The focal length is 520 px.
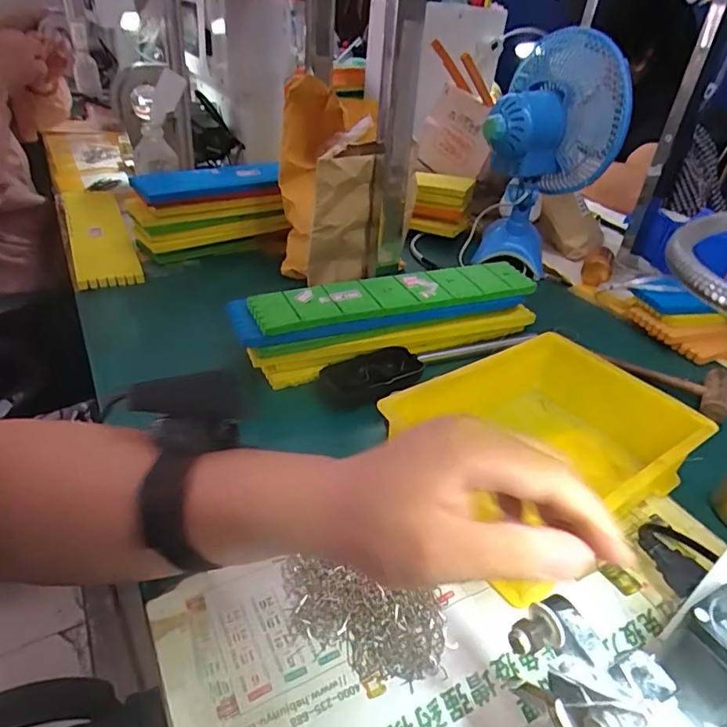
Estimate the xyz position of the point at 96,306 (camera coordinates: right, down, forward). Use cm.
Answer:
(-33.6, -7.2, 65.9)

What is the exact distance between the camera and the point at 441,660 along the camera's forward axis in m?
0.336

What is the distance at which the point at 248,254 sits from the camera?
81.5 cm

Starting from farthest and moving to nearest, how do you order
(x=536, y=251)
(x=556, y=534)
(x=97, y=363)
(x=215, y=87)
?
(x=215, y=87), (x=536, y=251), (x=97, y=363), (x=556, y=534)

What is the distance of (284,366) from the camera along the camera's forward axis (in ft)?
1.795

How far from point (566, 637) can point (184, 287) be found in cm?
62.3

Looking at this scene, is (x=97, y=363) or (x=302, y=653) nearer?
(x=302, y=653)

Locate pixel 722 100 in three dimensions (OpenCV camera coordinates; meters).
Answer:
(0.528, -0.386, 0.769)

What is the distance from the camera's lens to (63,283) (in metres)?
0.945

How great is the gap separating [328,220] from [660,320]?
452 mm

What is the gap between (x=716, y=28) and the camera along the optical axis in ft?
2.327

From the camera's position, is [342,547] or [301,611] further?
[301,611]

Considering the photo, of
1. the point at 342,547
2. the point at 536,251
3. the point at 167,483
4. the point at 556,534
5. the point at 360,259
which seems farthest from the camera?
the point at 536,251

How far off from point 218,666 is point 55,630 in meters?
0.951

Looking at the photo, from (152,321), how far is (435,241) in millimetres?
496

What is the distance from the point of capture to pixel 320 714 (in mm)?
308

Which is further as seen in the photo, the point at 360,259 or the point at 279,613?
the point at 360,259

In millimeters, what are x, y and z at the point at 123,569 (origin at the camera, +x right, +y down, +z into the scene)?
(-135, 116, 294)

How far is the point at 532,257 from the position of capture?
809 millimetres

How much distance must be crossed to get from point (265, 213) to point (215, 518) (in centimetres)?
62.4

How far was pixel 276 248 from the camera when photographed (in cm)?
81.6

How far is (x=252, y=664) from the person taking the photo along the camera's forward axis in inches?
12.80

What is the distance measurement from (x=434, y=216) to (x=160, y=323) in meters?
0.486
